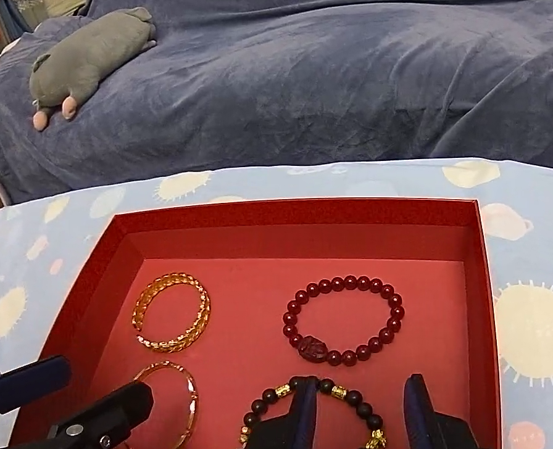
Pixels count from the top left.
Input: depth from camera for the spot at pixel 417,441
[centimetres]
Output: 8.3cm
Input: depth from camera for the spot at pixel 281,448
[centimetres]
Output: 8.0cm
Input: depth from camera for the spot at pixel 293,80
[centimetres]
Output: 68.7cm
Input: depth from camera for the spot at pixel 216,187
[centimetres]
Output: 33.6cm
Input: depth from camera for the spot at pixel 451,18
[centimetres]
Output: 68.6cm
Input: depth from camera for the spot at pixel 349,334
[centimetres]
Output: 19.9cm
